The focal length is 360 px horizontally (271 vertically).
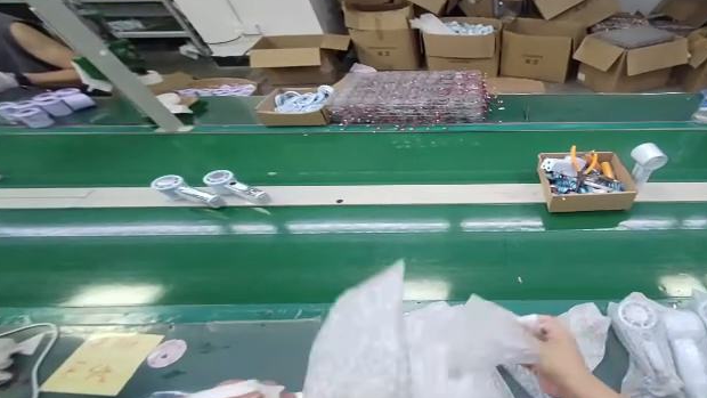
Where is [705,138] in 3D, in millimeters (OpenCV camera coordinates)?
(1136, -278, 880)

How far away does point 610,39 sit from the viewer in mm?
2190

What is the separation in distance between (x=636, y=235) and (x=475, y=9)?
3275mm

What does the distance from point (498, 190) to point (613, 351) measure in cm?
49.3

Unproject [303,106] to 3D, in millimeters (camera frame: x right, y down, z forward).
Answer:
(-140, -390, 1290)

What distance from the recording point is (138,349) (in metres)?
0.758

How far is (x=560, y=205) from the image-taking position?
0.660 meters

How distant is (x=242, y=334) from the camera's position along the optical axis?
0.716 m

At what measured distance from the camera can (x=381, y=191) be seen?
2.938 ft

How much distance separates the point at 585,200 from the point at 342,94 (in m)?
0.860

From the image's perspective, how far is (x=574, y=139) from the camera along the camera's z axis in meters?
0.989

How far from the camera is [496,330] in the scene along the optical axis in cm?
49.3

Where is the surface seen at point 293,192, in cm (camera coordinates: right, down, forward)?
(-12.5, -2.0, 96.2)

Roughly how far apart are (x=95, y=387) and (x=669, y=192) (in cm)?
118.3

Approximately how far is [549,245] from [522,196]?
16.9 cm

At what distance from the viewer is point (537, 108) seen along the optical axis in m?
1.042

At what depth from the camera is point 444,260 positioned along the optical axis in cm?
71.6

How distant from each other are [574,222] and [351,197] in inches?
21.20
